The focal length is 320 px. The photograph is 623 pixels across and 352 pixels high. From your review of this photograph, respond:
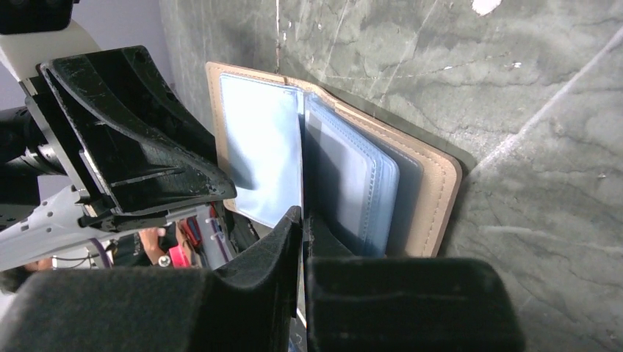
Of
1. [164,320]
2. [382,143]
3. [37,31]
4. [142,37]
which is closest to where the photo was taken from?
[164,320]

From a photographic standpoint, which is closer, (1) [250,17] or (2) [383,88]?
(2) [383,88]

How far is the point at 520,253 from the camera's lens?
81mm

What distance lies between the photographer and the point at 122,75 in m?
0.211

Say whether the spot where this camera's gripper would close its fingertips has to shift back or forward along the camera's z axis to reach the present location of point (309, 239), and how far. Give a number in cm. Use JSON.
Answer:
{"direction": "back", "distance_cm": 4.9}

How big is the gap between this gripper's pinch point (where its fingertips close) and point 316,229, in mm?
41

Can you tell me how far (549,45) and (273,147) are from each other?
133 millimetres

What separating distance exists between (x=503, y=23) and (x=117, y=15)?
0.649m

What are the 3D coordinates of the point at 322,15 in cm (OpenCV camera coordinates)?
(0.2, -6.6, 13.2)

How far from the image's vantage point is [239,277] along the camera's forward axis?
0.039 m

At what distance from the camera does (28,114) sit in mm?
219

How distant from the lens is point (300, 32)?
150mm

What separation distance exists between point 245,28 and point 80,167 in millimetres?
138

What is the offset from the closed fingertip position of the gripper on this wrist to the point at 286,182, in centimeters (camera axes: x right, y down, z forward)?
(-1.1, -1.4, 3.0)

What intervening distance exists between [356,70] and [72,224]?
40.0 centimetres

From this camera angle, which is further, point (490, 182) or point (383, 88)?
point (383, 88)

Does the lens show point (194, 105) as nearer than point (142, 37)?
Yes

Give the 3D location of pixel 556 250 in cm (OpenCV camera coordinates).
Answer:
(5.5, 1.8, 7.3)

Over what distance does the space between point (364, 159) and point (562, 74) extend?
0.056 m

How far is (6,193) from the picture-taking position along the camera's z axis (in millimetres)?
250

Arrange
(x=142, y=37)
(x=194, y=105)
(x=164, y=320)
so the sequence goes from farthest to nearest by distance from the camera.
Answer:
1. (x=142, y=37)
2. (x=194, y=105)
3. (x=164, y=320)

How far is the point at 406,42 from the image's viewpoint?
0.097 m

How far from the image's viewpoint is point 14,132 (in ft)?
0.716

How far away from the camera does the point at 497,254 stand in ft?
0.284

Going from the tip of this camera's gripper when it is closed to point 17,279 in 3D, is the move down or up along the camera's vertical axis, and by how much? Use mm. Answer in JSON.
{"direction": "down", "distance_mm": 157}

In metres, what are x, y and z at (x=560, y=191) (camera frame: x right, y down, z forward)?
(0.053, 0.004, 0.069)
